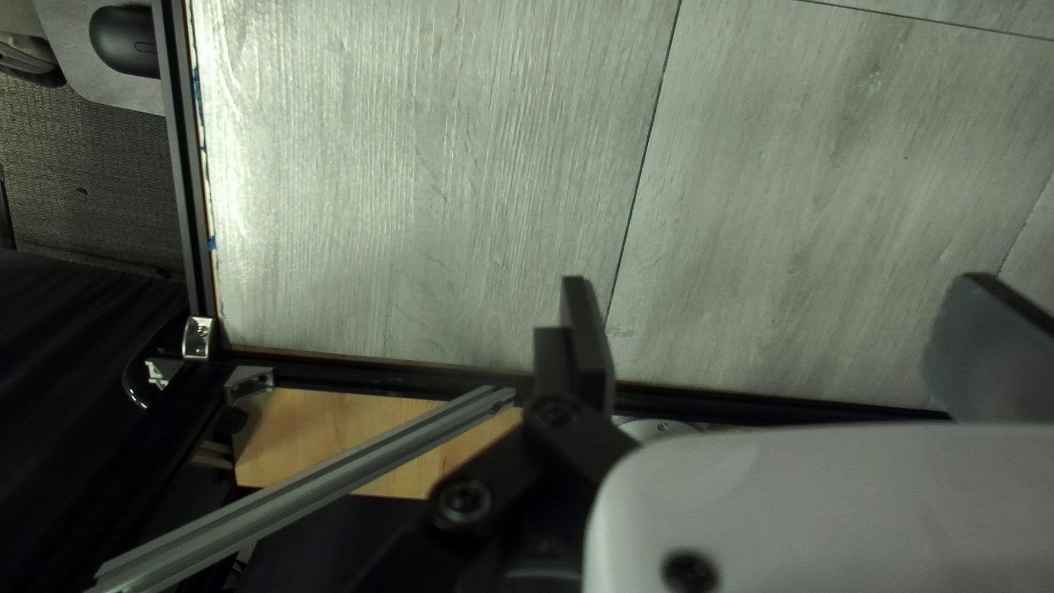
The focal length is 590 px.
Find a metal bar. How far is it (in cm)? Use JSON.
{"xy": [133, 565], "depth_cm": 31.0}
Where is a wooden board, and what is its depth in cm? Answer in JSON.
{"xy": [851, 159], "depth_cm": 42.7}
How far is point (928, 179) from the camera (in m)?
0.44
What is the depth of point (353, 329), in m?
0.48
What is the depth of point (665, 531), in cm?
7.2
